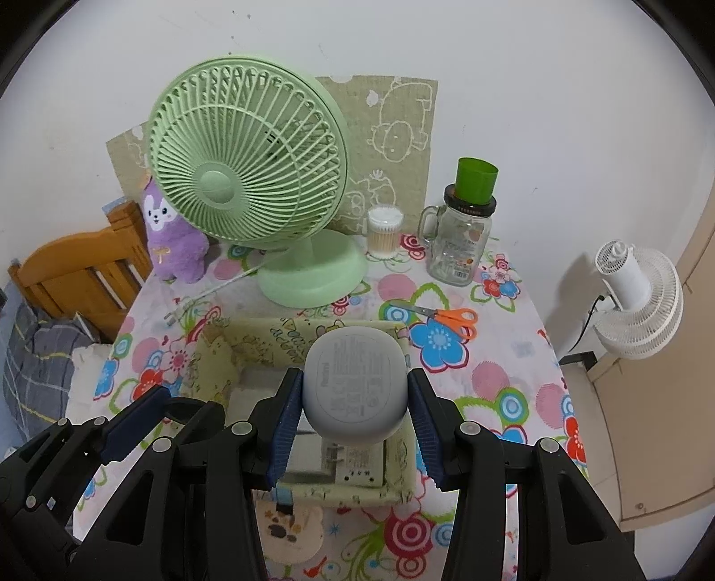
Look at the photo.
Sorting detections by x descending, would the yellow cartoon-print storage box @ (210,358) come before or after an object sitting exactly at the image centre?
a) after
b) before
a

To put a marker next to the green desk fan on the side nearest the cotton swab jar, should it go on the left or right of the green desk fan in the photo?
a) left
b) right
b

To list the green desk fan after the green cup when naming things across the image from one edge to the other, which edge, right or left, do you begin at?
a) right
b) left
a

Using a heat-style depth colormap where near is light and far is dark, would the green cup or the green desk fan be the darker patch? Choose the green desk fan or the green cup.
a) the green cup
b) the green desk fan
a

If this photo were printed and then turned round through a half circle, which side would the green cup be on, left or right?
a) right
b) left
b

